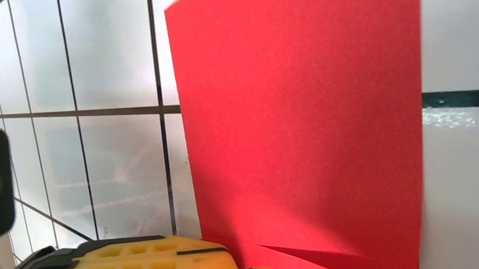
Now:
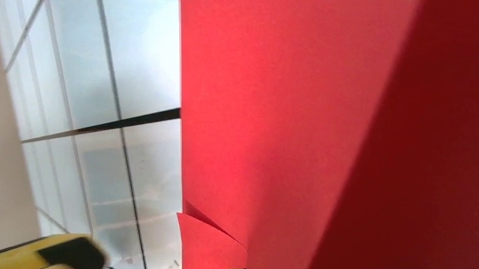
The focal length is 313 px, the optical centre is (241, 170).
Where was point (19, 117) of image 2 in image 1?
out of view
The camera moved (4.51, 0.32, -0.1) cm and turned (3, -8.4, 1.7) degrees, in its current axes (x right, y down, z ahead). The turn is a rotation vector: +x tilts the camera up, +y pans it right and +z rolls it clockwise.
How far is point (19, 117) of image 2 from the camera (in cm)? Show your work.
In image 1: out of view, so can't triangulate
Depth ≈ 43.2 cm
